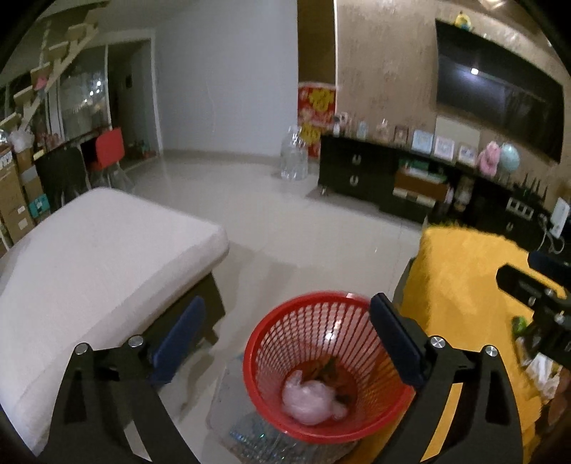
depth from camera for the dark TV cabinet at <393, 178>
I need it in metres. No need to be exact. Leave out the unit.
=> 1.2
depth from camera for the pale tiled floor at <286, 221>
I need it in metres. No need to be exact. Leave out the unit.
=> 1.2
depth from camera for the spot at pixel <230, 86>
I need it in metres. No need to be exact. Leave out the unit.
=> 1.9
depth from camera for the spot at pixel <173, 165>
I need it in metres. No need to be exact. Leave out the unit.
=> 2.4
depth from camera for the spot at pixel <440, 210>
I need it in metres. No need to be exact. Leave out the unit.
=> 1.3
